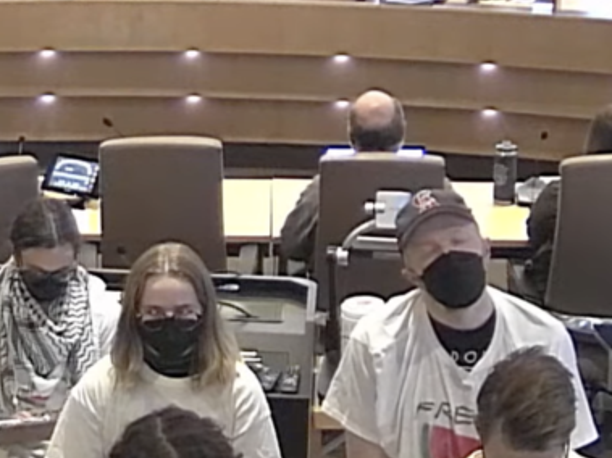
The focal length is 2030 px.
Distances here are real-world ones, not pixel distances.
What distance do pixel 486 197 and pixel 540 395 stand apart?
12.1 ft

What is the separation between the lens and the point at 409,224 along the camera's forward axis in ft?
12.0

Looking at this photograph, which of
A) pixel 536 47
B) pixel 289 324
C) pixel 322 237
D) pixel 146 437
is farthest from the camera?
pixel 536 47

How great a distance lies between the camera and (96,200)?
652 centimetres

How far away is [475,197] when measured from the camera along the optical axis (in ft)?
21.9

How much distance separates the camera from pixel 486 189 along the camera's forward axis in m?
6.81

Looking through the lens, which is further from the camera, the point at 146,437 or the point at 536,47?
the point at 536,47

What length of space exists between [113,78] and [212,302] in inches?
213

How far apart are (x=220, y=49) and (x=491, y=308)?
5377mm

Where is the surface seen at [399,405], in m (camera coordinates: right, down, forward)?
(0.17, 0.32, 3.68)

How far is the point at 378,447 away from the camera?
3719 millimetres

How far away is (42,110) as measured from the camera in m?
9.05

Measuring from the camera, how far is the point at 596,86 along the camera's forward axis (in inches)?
341

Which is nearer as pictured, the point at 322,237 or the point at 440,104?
the point at 322,237

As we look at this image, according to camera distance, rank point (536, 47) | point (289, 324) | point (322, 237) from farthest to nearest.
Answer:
point (536, 47)
point (322, 237)
point (289, 324)

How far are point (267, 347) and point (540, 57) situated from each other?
14.8 feet

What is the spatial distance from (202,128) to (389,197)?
3.53 meters

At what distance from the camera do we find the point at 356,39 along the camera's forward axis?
29.0ft

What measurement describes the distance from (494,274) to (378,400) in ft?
13.4

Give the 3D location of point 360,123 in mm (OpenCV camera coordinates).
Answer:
(163, -316, 6081)

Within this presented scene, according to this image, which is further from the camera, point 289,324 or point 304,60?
point 304,60

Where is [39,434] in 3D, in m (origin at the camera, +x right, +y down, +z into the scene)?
(-0.53, 0.41, 4.06)

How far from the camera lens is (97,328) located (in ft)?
13.7
